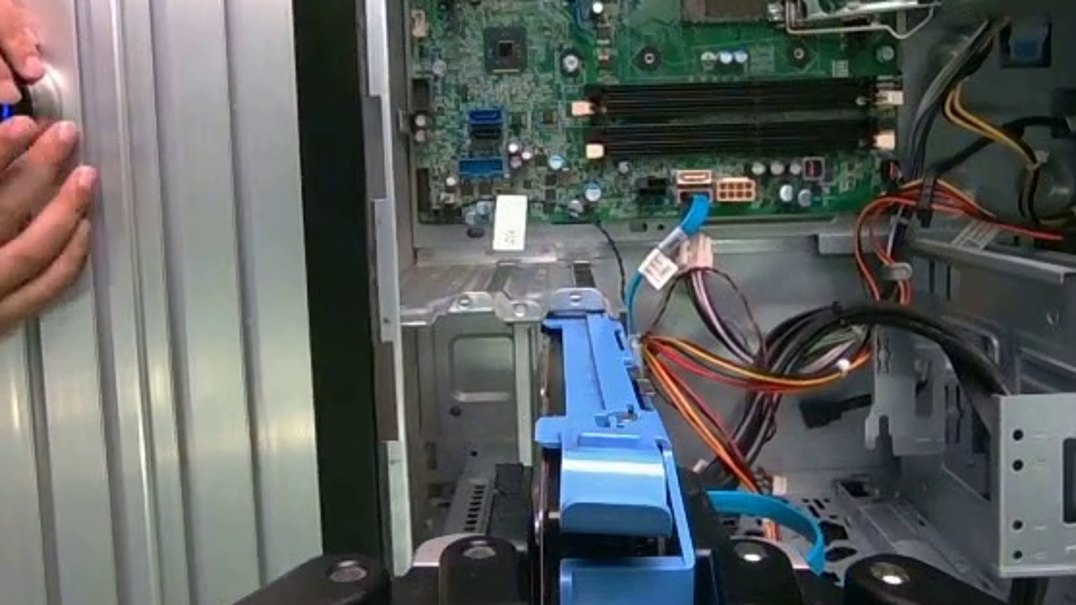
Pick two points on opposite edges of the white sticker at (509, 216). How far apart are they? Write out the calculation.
Physical size ≈ 2.4 cm
Opposite edges: (509, 196), (509, 250)
Size in the image = 250 - 196 = 54 px
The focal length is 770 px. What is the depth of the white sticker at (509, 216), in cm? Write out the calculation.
Distance = focal length × physical size / size in the image = 770 × 2.4 / 54 = 34.2 cm
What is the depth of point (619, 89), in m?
0.378
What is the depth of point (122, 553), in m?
0.417
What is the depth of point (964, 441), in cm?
33.1
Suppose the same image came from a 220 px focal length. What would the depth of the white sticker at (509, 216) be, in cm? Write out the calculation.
Distance = focal length × physical size / size in the image = 220 × 2.4 / 54 = 9.8 cm
